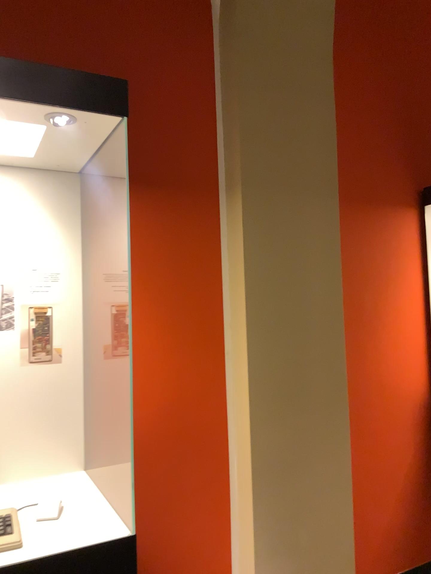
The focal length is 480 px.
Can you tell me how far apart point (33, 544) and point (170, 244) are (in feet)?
3.81

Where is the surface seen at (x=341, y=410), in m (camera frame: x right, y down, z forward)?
(0.59, 0.60, 2.23)

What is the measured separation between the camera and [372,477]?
2375mm

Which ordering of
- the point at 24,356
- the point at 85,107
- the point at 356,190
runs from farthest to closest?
the point at 356,190 > the point at 85,107 > the point at 24,356

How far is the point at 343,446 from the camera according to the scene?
219 centimetres

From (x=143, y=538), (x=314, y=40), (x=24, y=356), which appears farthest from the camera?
(x=314, y=40)

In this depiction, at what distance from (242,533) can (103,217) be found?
141 cm

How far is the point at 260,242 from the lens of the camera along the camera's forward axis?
2.01 m

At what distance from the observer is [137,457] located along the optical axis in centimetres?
185

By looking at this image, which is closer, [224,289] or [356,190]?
[224,289]

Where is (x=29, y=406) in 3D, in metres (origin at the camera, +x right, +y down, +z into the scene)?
(-0.43, 0.29, 1.12)

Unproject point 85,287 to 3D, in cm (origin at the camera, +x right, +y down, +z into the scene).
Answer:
(-32, 2, 120)

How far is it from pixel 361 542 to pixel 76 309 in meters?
1.94

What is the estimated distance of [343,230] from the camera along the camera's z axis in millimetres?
2414

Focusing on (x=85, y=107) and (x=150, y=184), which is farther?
(x=150, y=184)

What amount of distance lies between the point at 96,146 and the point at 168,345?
842mm

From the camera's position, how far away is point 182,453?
193 cm

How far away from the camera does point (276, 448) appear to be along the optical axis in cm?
200

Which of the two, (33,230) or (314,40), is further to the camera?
(314,40)

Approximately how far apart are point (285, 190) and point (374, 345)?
96 cm

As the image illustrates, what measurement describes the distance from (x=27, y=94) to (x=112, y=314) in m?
0.58

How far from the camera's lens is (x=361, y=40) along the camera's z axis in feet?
8.41

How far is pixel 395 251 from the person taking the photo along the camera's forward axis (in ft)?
8.40
